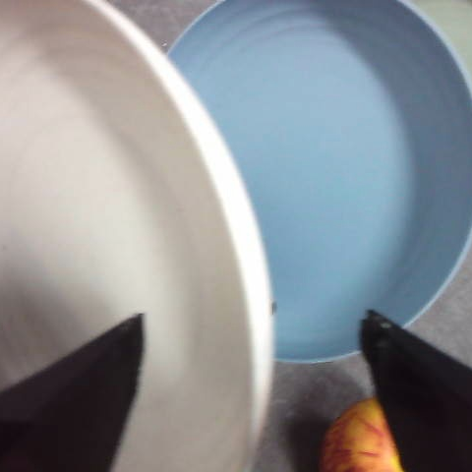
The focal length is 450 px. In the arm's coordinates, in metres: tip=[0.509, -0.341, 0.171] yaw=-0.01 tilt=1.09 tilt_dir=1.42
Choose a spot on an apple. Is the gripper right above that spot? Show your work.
Apple: pixel (359, 444)
Spot straight below the gripper: (253, 326)
Gap right in the picture ≈ 0.074 m
Gap up in the picture ≈ -0.003 m
Picture right, in the arm's axes = (cos(yaw), sin(yaw)) = (cos(-0.01), sin(-0.01)) = (1.000, -0.010)
Picture up, in the arm's axes = (-sin(yaw), cos(yaw)) = (0.010, 1.000)
Move = gap right × picture right + gap up × picture up = 0.074 × (1.000, -0.010) + (-0.003) × (0.010, 1.000) = (0.074, -0.004) m
Goal = tip + move = (0.509, -0.341) + (0.074, -0.004) = (0.583, -0.345) m
Distance to move = √(0.074² + (-0.004)²) = 0.074 m
Lined up (within 0.02 m)? 0.074 ≥ 0.02, so no
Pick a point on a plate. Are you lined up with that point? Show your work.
Plate: pixel (339, 100)
Spot straight below the gripper: (253, 326)
Gap right in the picture ≈ 0.047 m
Gap up in the picture ≈ 0.140 m
Picture right, in the arm's axes = (cos(yaw), sin(yaw)) = (cos(-0.01), sin(-0.01)) = (1.000, -0.010)
Picture up, in the arm's axes = (-sin(yaw), cos(yaw)) = (0.010, 1.000)
Move = gap right × picture right + gap up × picture up = 0.047 × (1.000, -0.010) + 0.140 × (0.010, 1.000) = (0.048, 0.140) m
Goal = tip + move = (0.509, -0.341) + (0.048, 0.140) = (0.557, -0.201) m
Distance to move = √(0.048² + 0.140²) = 0.148 m
Lined up (within 0.02 m)? 0.148 ≥ 0.02, so no
